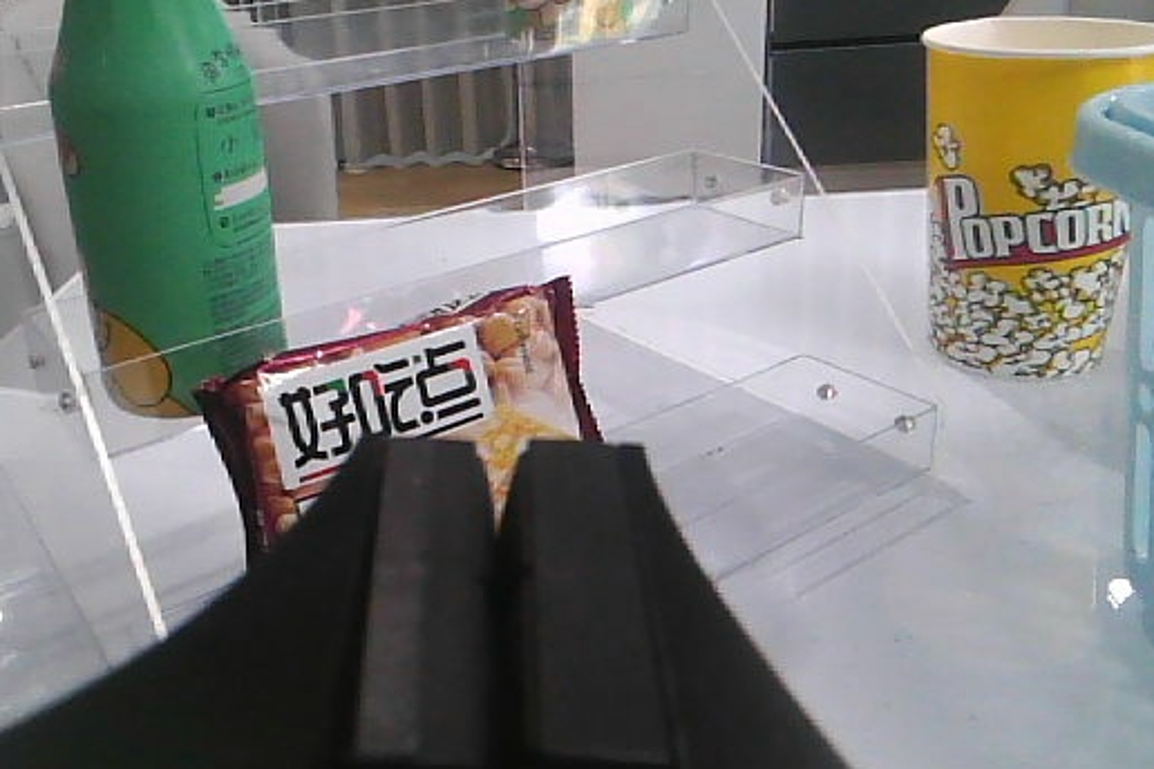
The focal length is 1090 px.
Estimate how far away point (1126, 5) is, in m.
1.543
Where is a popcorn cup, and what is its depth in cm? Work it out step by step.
Position in the image: (1025, 238)
Endpoints: (1053, 19), (1053, 376)
Apparent size = 376 - 19 = 357 px
Actual size ≈ 19.4 cm
Distance = focal length · actual size / apparent size = 1090 · 19.4 / 357 = 59.2 cm
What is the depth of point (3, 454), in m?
0.578
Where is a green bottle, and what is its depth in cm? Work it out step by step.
Position in the image: (150, 83)
Endpoints: (52, 108), (248, 76)
Apparent size = √((248 - 52)² + (108 - 76)²) = 199 px
Actual size ≈ 6.2 cm
Distance = focal length · actual size / apparent size = 1090 · 6.2 / 199 = 34.0 cm
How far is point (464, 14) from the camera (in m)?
0.495
